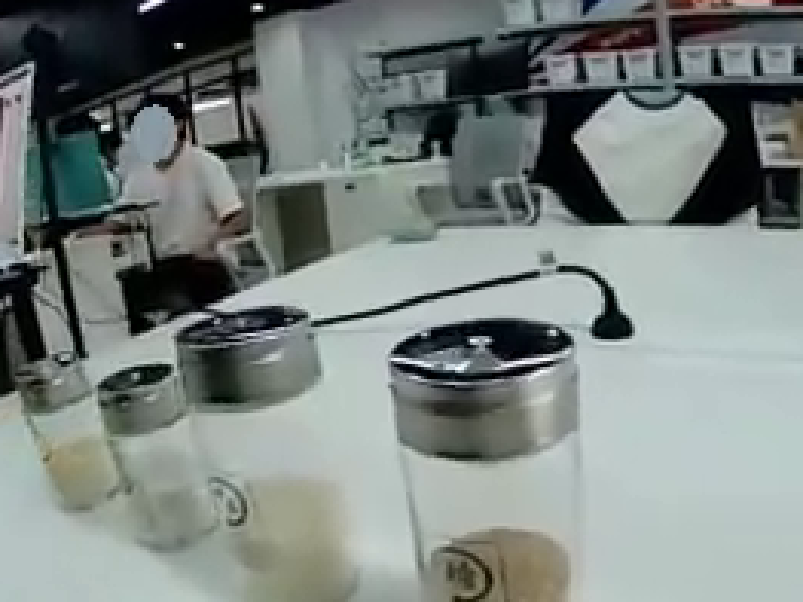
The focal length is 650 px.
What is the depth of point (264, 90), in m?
5.697
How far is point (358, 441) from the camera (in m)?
0.403
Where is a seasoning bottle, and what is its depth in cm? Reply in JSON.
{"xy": [486, 386], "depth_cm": 16.4}
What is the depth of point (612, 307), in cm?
52.6
